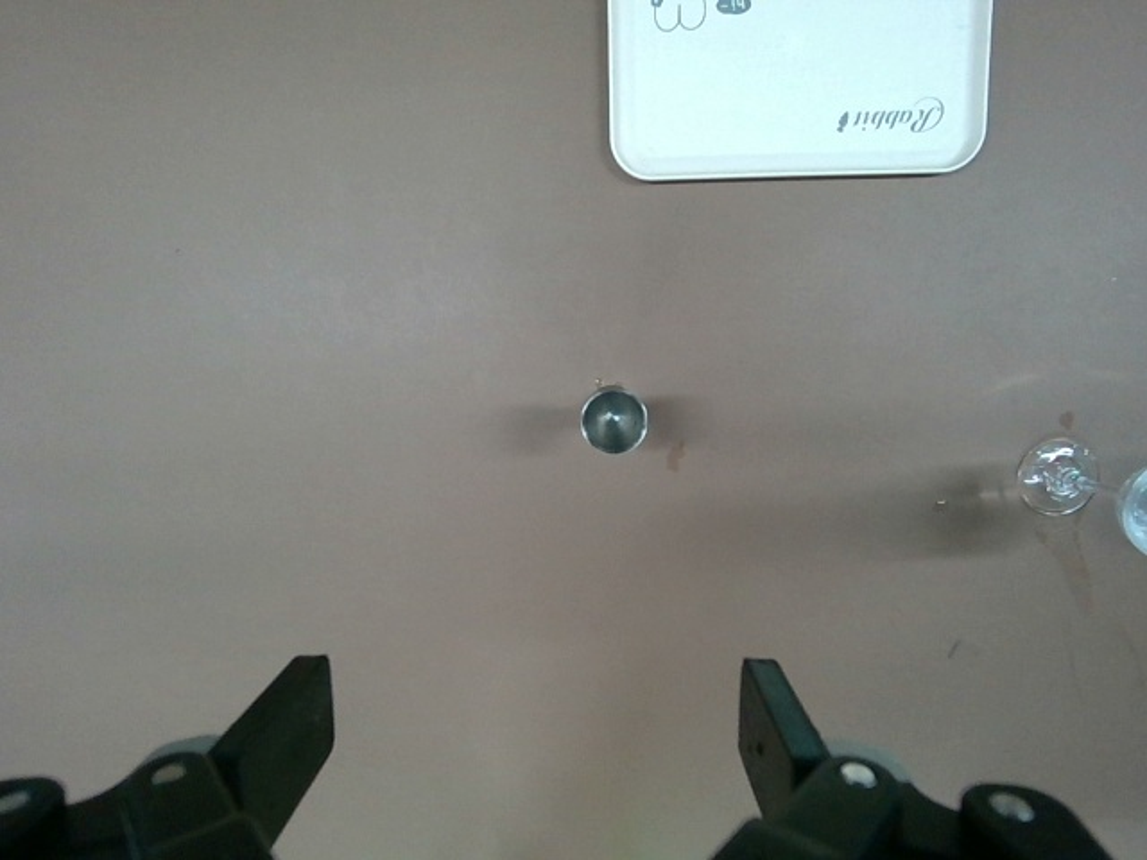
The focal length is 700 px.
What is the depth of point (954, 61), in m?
0.56
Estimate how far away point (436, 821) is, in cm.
66.6
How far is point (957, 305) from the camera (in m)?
0.59
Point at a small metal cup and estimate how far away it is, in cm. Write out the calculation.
Location: (615, 420)
Opposite edges: (586, 402), (642, 440)
Apparent span = sqrt((642 - 586)^2 + (440 - 402)^2) = 68 px
Physical span: about 5.8 cm
Distance from the camera = focal length * physical span / apparent span = 700 * 5.8 / 68 = 59.7 cm
